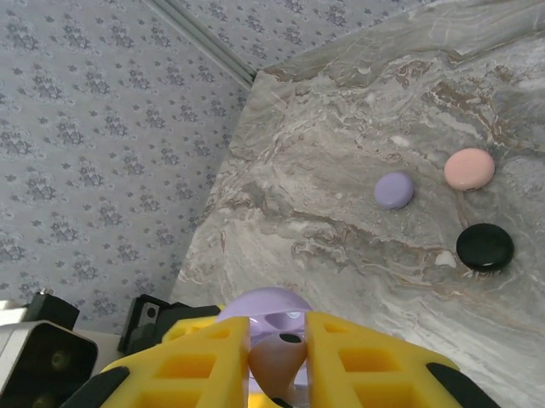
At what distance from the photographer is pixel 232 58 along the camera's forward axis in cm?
83.8

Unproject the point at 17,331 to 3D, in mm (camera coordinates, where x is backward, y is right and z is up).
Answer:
(-141, -110, -55)

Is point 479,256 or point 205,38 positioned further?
point 205,38

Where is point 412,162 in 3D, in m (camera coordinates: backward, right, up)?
(-0.432, 0.180, 0.053)

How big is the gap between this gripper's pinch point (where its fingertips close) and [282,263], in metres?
0.429

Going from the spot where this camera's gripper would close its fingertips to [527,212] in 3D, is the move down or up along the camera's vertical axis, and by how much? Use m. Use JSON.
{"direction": "up", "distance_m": 0.026}

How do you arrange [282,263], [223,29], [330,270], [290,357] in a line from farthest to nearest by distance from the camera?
[223,29], [282,263], [330,270], [290,357]

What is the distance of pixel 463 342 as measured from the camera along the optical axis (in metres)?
0.316

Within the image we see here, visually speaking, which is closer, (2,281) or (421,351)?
(421,351)

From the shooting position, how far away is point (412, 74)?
1.612ft

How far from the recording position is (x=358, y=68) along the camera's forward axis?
579 millimetres

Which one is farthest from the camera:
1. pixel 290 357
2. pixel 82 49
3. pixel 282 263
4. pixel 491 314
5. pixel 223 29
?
pixel 223 29

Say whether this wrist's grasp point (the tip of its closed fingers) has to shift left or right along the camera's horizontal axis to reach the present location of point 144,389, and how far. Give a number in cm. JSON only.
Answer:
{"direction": "left", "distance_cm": 2.4}

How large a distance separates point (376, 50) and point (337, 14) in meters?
0.128

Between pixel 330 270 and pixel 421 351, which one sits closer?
pixel 421 351

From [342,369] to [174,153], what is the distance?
2.495ft

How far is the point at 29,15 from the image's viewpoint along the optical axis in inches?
22.81

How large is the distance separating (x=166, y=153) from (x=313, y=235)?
428 mm

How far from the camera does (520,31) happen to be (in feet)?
1.317

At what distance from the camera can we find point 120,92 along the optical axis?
0.684 meters

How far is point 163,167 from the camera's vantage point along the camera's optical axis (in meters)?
0.750

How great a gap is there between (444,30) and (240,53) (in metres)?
0.496

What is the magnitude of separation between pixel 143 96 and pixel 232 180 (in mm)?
266

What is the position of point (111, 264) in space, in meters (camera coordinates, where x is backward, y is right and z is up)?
(-0.680, -0.335, -0.126)

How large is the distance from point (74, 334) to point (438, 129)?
1.434 ft

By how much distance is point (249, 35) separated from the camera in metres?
0.759

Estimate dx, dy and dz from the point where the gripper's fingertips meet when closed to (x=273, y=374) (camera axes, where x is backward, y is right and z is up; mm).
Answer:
(7, -1, -9)
